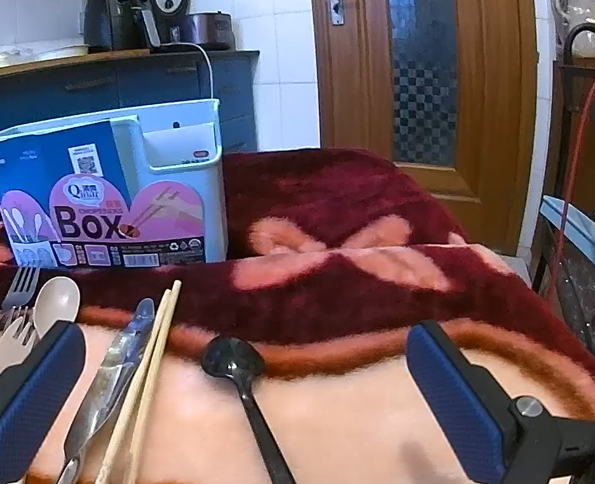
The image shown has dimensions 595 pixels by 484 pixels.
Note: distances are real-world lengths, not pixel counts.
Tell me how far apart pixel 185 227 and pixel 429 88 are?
1324 mm

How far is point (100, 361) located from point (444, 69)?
1447 millimetres

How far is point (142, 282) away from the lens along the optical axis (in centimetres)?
25.0

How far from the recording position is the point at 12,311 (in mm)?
204

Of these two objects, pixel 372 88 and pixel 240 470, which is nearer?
pixel 240 470

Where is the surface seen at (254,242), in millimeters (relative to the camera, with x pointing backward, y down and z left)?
(-330, 1, 36)

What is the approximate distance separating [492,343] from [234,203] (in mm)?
279

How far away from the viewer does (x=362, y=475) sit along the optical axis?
0.125 m

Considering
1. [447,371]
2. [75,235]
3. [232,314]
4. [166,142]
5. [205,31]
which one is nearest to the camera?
[447,371]

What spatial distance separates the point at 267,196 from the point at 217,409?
0.269m

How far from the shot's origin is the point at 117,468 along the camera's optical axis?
0.399ft

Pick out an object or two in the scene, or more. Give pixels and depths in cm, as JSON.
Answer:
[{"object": "utensil box", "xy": [110, 194], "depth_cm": 23.7}, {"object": "blanket-covered table", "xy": [370, 439], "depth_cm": 14.0}, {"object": "black spoon", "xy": [256, 413], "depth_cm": 14.9}]

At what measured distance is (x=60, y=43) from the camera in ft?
3.667

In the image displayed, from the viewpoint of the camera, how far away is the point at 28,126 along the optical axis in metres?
0.270

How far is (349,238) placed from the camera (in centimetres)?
33.1

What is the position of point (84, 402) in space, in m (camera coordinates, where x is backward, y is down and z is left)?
(-0.148, 0.076, 0.093)

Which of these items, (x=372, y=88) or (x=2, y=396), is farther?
(x=372, y=88)

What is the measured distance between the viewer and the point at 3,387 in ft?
0.207
